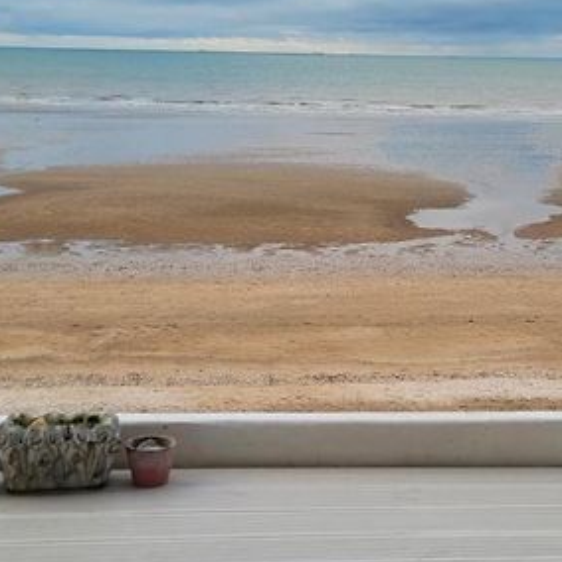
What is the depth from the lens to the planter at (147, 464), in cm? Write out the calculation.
Opposite edges: (150, 434), (150, 488)
True span across the view ≈ 17.1 cm
Span in the image = 488 − 434 = 54 px
Focal length ≈ 1040 px
Distance from the camera = focal length × true span / span in the image = 1040 × 17.1 / 54 = 329.3 cm
